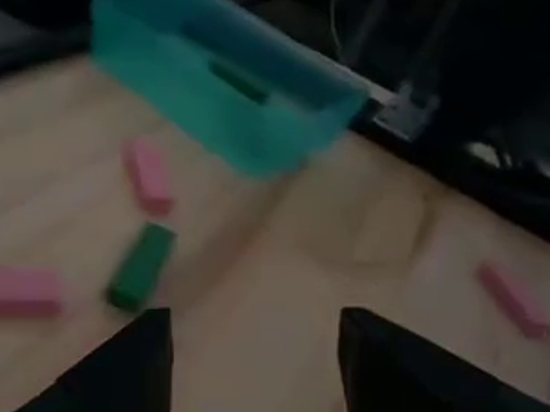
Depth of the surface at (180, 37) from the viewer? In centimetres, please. approx. 71.8cm
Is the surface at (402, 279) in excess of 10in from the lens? yep
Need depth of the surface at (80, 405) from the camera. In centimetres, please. approx. 6.4cm
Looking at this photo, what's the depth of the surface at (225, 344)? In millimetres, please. approx. 374mm
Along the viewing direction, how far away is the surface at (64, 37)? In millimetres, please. approx. 592mm
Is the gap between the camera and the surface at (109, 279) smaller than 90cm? yep
